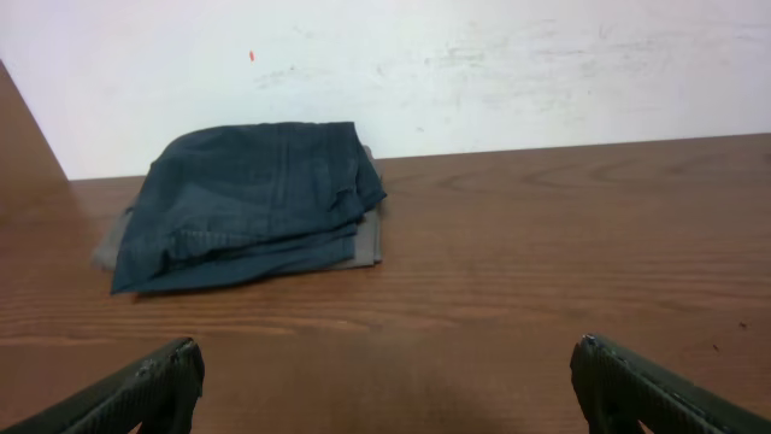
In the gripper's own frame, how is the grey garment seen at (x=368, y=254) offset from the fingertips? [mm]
19 millimeters left, 130 millimeters down, 259 millimeters forward
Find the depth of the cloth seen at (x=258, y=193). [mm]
426 millimeters
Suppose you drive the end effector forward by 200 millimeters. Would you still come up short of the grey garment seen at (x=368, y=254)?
yep
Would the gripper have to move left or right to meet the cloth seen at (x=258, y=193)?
left
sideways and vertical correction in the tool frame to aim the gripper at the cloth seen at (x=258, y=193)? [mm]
141 millimeters left, 91 millimeters down
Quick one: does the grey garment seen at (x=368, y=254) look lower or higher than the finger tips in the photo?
higher
